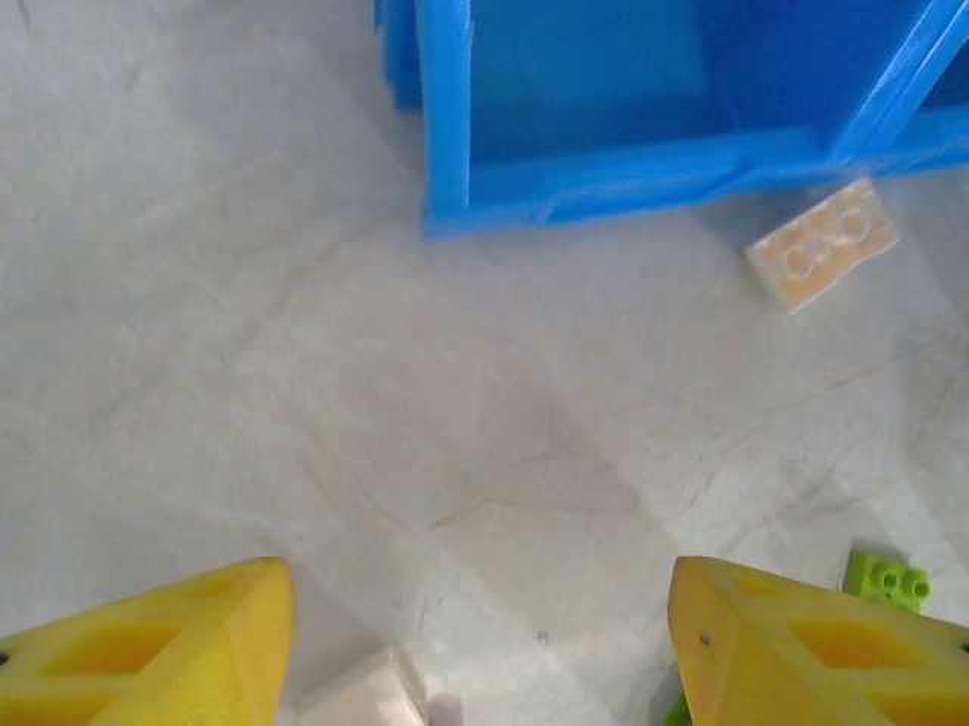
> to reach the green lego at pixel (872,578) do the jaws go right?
Yep
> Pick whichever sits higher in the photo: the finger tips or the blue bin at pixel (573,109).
The blue bin at pixel (573,109)
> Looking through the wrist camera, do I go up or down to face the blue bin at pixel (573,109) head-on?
up
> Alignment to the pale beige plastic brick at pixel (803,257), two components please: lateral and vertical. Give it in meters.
0.134 right, 0.006 up
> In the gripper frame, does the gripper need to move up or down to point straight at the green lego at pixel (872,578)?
down
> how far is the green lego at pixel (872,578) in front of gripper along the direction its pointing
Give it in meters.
0.121
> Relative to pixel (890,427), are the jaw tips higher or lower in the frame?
Lower
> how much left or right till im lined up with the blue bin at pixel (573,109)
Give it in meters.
0.040 right
